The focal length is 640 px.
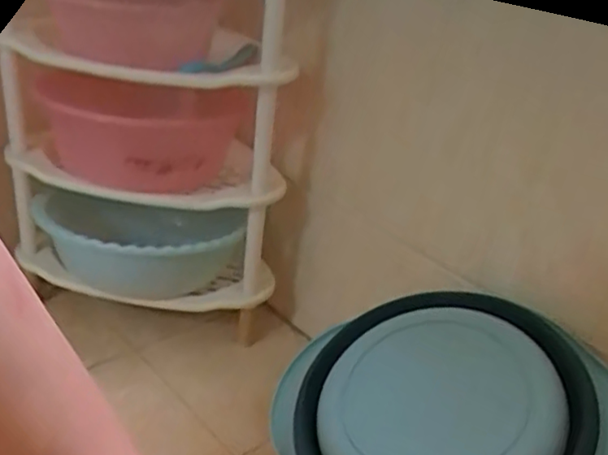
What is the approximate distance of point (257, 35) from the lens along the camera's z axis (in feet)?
3.32

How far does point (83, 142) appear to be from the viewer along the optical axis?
1011mm

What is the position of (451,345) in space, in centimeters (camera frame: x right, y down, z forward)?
(18.3, 14.7, 79.6)

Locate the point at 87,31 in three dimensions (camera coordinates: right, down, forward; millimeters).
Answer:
(-316, -286, 935)

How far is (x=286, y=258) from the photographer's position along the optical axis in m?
1.18

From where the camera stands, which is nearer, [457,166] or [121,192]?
[457,166]

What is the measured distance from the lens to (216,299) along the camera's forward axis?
3.736ft

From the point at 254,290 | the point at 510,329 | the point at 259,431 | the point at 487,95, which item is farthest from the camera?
the point at 254,290

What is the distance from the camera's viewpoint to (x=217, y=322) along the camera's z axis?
1.17 meters

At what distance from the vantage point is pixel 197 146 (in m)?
1.11

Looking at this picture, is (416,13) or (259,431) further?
(259,431)

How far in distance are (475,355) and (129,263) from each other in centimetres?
58.6

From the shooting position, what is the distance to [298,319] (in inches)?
46.95

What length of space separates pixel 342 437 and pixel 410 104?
42.1 centimetres

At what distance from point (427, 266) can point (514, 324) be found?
0.626ft

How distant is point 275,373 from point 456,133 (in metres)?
0.51

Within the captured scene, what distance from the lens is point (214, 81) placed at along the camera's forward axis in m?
0.91

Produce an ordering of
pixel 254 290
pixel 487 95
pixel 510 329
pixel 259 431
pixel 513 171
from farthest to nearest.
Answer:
pixel 254 290
pixel 259 431
pixel 510 329
pixel 513 171
pixel 487 95

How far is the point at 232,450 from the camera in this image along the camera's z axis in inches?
38.12

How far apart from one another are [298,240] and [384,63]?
419 mm

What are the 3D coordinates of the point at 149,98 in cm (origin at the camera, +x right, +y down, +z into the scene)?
(-26.9, -22.5, 112.1)

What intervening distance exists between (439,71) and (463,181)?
0.18 meters

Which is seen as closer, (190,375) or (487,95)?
(487,95)
